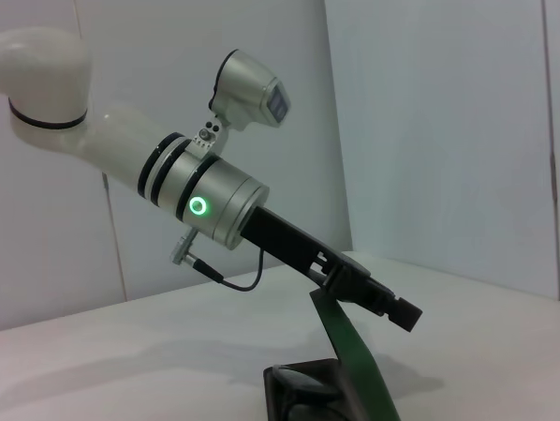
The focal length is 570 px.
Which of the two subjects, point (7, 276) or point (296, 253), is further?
point (7, 276)

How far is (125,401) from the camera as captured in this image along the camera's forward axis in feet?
1.625

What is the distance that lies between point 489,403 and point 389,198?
1.402 feet

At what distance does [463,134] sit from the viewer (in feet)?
2.154

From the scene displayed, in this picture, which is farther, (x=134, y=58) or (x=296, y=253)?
(x=134, y=58)

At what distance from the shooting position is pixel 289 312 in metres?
0.667

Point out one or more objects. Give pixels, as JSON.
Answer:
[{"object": "upright lid", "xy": [357, 365]}]

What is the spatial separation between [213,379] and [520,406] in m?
0.257

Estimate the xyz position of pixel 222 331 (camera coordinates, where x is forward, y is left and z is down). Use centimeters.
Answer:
(63.1, 6.4, 13.4)

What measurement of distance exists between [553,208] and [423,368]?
0.222 m

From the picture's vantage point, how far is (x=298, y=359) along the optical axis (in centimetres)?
53.2

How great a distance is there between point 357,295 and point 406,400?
9.9 cm

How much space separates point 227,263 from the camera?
87.0 cm

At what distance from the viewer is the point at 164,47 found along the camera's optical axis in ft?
2.551

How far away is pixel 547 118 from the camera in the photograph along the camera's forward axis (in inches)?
21.78

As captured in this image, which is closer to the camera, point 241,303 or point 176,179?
point 176,179

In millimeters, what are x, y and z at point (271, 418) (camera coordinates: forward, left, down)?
(405, 6, 148)

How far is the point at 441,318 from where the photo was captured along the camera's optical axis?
59.0cm
